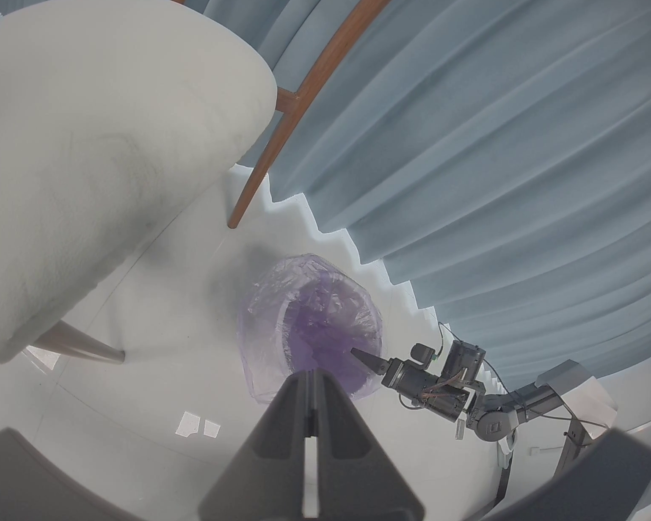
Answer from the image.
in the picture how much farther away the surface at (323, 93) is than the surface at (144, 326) 5.9 cm
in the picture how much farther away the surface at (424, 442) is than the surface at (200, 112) 61.4 cm
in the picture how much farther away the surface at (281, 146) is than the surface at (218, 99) 21.2 cm
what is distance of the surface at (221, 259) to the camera 50.9 cm
